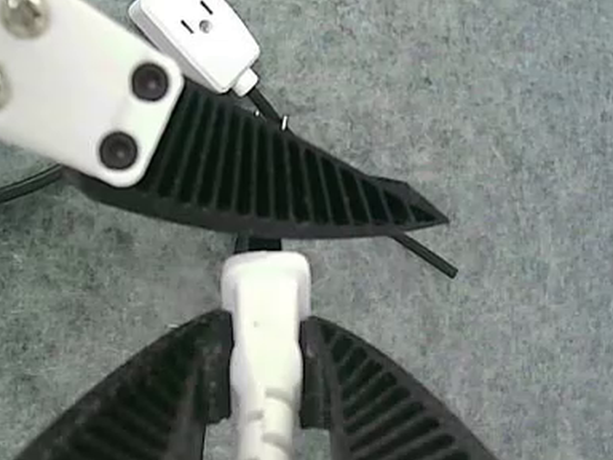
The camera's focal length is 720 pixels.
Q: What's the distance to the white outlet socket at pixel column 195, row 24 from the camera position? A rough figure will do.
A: 0.29 metres.
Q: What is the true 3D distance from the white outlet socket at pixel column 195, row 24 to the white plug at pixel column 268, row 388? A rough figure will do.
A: 0.21 metres.
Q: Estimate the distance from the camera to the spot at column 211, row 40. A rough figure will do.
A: 0.29 metres.
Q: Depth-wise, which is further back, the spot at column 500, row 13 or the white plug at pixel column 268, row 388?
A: The spot at column 500, row 13.
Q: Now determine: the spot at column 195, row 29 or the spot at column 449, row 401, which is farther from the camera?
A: The spot at column 449, row 401.
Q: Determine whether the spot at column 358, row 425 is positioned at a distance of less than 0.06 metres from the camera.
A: No.
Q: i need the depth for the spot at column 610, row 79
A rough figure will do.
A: 0.41 metres.
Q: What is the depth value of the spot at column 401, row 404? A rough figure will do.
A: 0.10 metres.
